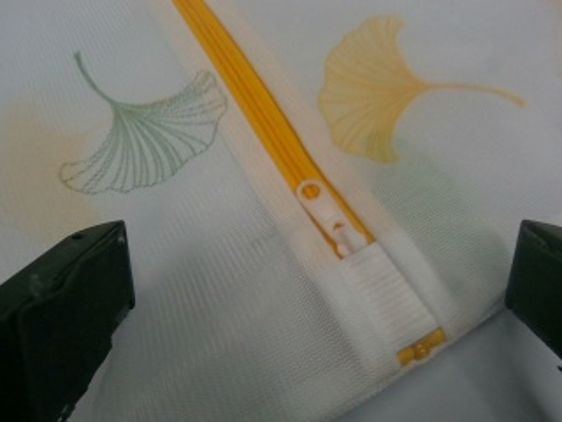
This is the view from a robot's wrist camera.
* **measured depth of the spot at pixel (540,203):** 99 millimeters
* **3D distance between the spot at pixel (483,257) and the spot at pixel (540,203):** 23 millimeters
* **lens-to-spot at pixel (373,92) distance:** 122 millimeters
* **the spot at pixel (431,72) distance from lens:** 125 millimeters
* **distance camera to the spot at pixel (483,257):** 94 millimeters
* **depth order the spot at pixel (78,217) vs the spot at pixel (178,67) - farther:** The spot at pixel (178,67)
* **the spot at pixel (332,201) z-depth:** 109 millimeters
